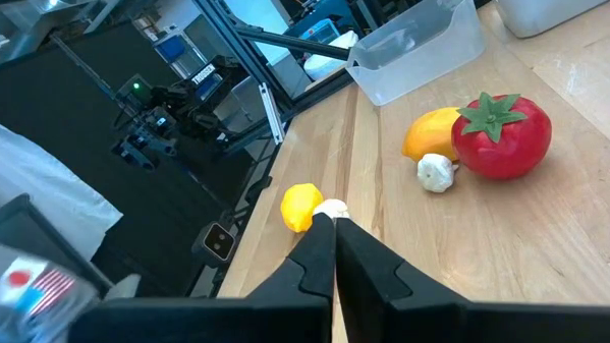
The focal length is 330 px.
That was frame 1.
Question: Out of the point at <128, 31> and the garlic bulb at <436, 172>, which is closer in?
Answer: The garlic bulb at <436, 172>

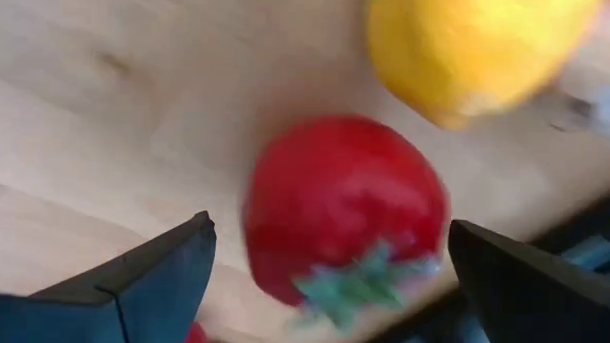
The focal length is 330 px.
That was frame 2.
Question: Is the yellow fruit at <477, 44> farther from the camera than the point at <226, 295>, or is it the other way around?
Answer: The point at <226, 295>

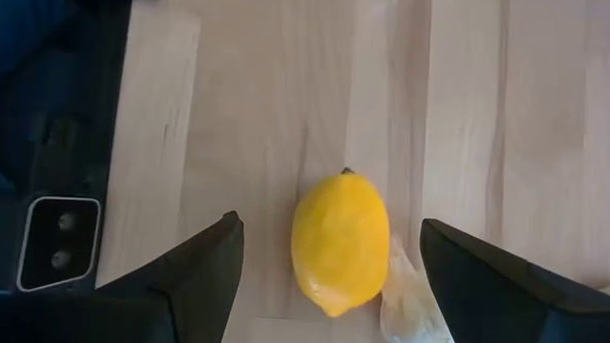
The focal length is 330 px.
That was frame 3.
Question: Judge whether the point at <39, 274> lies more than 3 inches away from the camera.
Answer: Yes

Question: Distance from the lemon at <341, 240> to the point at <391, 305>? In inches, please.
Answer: 1.9 inches

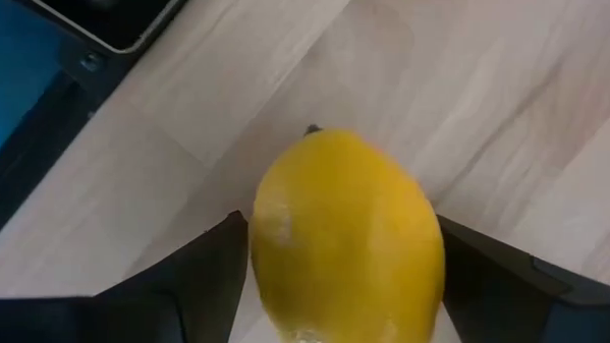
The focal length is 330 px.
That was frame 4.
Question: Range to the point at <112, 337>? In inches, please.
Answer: 1.6 inches

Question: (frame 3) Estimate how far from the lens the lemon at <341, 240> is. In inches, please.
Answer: 5.5 inches

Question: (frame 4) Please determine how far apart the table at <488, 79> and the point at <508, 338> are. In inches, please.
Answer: 3.1 inches

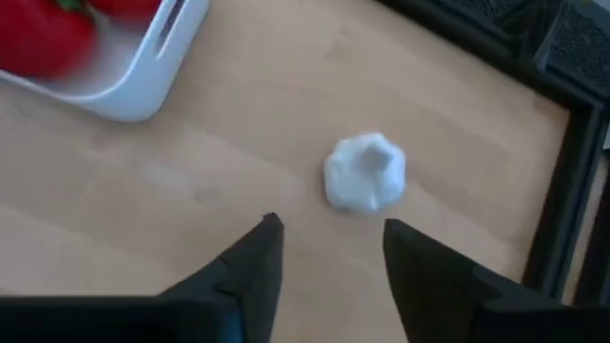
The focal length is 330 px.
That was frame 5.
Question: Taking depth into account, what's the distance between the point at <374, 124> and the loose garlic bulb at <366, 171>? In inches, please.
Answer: 2.5 inches

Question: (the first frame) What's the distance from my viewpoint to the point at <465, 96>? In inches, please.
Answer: 16.2 inches

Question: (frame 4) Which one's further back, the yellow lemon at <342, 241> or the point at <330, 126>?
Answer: The point at <330, 126>

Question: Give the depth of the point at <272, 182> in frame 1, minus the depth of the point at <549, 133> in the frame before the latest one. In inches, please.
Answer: 18.6 inches

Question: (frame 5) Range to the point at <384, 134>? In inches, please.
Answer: 10.4 inches

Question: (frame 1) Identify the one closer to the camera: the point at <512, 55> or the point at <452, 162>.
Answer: The point at <452, 162>

